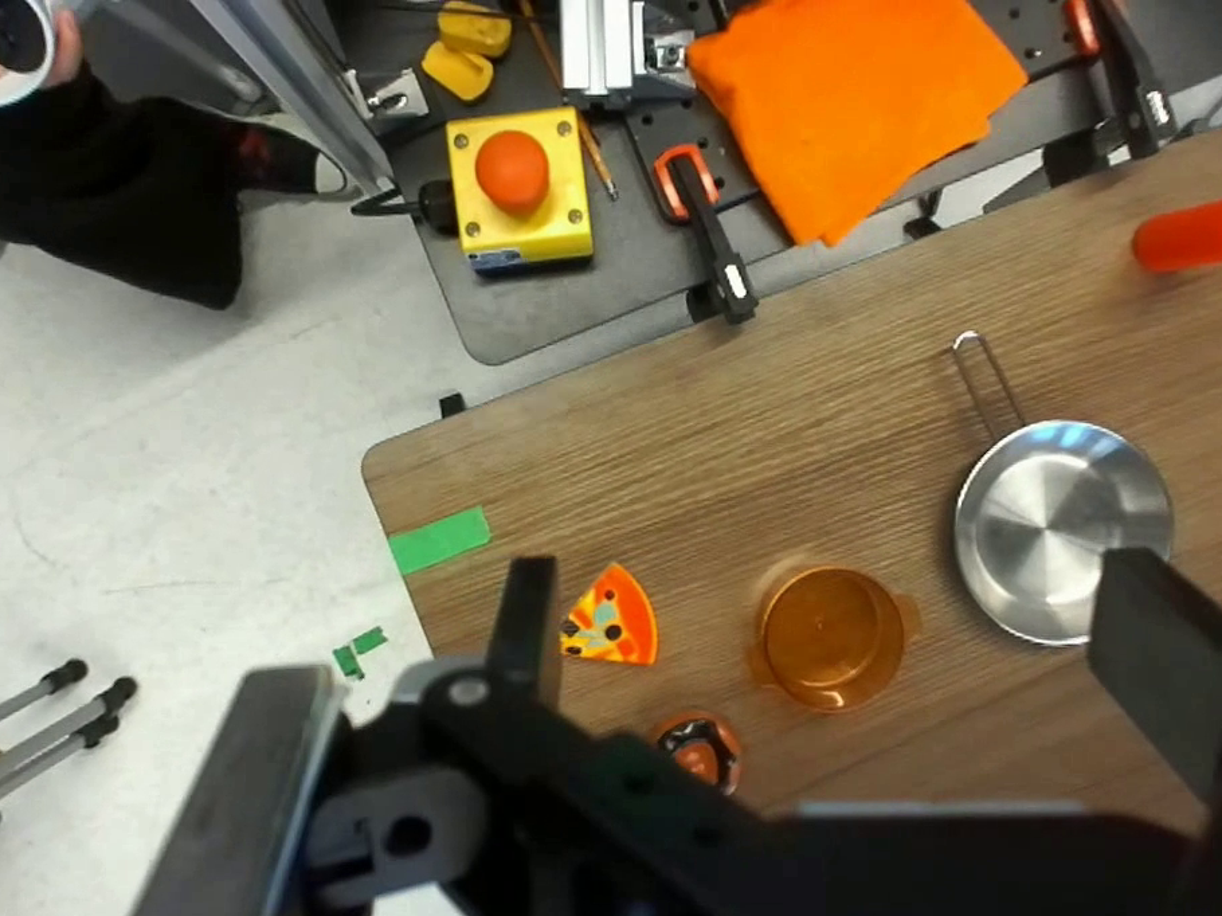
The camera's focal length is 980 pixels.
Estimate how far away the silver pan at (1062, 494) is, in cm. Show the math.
True size ≈ 11.9 cm
Opposite edges: (966, 581), (1080, 422)
Apparent size = sqrt((1080 - 966)^2 + (581 - 422)^2) = 196 px
Distance = focal length * true size / apparent size = 980 * 11.9 / 196 = 59.5 cm
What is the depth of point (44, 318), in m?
1.255
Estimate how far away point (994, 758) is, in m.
0.629
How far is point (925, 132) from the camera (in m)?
0.583
